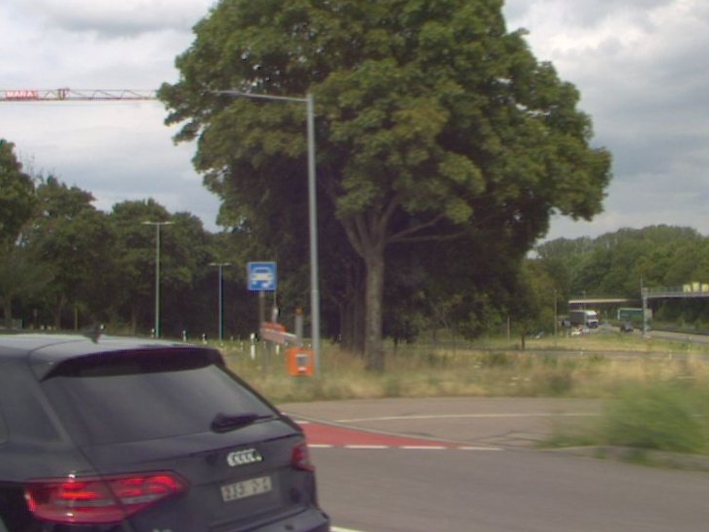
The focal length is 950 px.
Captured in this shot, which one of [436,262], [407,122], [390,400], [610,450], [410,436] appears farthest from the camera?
[436,262]

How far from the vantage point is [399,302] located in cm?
5755

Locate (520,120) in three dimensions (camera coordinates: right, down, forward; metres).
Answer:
(4.37, -3.68, 25.43)

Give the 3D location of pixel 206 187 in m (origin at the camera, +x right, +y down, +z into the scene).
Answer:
(-4.45, -2.26, 28.66)

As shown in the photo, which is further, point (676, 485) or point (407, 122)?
point (407, 122)

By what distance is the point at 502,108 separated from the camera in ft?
82.1

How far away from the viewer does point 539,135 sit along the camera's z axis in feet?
82.1

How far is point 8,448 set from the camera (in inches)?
139

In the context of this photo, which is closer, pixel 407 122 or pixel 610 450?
pixel 610 450

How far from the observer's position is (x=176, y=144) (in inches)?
1209

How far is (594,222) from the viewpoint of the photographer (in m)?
28.1

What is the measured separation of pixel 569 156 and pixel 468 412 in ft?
39.7

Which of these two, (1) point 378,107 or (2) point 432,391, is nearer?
(2) point 432,391

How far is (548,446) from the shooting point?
11.5m

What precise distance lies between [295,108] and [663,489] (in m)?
17.9

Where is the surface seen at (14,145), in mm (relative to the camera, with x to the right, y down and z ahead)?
(-22635, -7651, 63090)

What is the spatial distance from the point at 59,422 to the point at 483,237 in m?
28.4

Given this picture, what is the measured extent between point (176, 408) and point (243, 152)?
22.1 m

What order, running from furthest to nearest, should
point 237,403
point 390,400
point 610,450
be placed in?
point 390,400
point 610,450
point 237,403

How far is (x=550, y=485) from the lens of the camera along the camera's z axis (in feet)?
29.0

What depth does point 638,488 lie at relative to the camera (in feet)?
28.5

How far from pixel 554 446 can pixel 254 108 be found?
1588 centimetres

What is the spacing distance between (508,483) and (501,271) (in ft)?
77.6
